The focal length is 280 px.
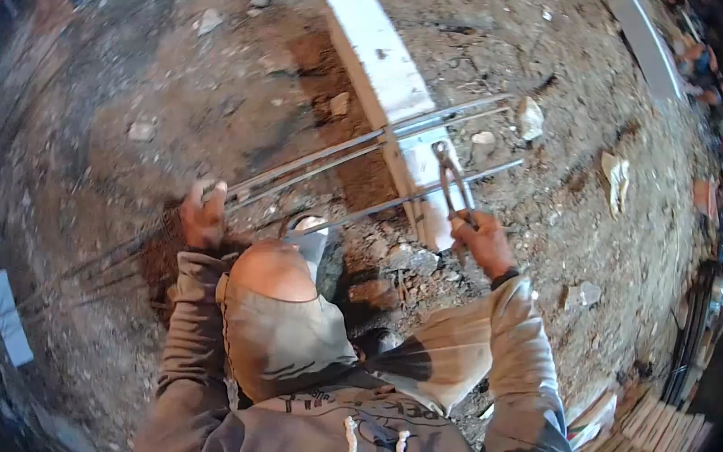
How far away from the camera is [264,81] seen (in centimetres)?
67.0

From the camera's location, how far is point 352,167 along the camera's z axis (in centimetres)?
70.1

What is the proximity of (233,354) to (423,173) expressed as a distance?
419 mm

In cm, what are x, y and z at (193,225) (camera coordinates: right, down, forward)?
(-23.4, 0.1, 34.2)

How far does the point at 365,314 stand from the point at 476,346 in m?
0.32

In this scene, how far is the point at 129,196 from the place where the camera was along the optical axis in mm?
663

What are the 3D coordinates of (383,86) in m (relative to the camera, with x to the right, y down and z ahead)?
(0.045, -0.264, 0.482)

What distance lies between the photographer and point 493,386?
1.089 feet

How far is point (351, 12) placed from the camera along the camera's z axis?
0.47 meters

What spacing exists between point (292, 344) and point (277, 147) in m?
0.55

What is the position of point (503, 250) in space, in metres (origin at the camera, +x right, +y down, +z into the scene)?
(0.217, 0.040, 0.387)

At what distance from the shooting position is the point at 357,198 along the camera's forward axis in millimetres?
709

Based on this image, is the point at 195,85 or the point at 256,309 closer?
the point at 256,309

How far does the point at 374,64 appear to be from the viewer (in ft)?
1.56

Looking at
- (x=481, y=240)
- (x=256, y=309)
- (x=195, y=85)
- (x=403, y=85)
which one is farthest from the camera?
(x=195, y=85)

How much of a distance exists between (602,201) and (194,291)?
120.7 cm

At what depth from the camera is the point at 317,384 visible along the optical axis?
379mm

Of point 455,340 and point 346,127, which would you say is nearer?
point 455,340

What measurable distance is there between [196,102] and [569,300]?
138.1cm

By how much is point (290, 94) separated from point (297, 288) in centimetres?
60.0

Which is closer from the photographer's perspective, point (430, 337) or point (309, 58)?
point (430, 337)

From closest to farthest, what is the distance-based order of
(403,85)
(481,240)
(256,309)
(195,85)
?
(256,309) < (481,240) < (403,85) < (195,85)

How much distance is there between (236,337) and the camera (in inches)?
10.57
